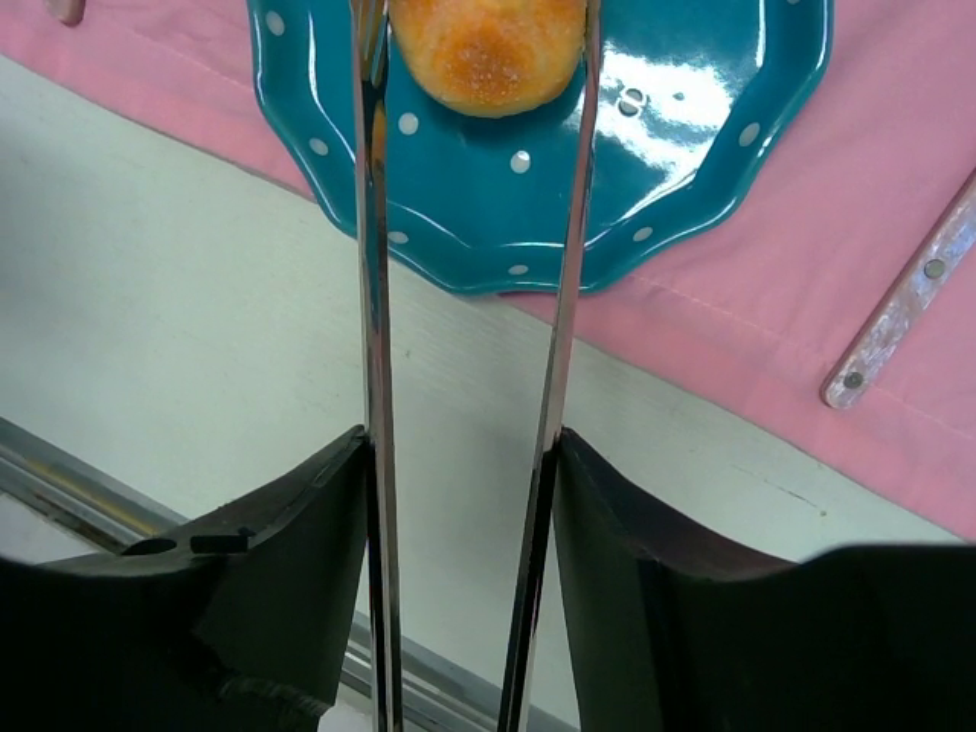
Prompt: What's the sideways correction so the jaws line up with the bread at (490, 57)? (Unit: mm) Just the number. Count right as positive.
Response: 6

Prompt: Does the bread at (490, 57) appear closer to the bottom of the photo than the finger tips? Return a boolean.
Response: false

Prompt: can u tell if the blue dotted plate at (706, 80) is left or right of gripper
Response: right

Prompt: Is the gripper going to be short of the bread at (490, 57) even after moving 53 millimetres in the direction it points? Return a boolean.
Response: true

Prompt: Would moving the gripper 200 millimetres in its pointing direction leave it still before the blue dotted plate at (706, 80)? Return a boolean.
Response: false

